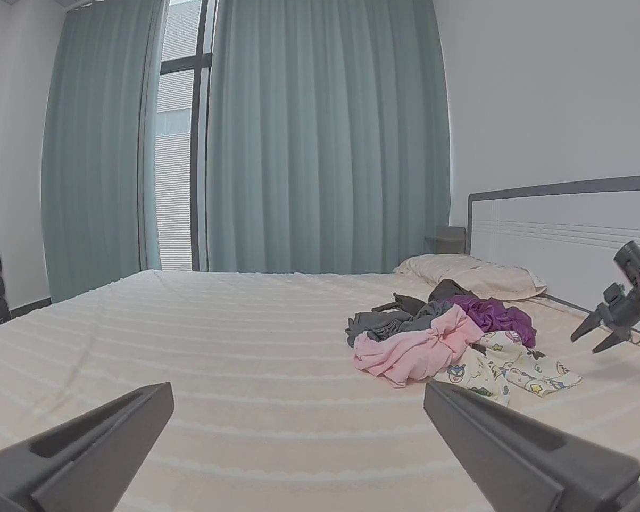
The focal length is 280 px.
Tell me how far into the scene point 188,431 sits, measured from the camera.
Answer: 33.4 cm
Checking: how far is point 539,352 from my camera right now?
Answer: 48.9 cm
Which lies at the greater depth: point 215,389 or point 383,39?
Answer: point 383,39
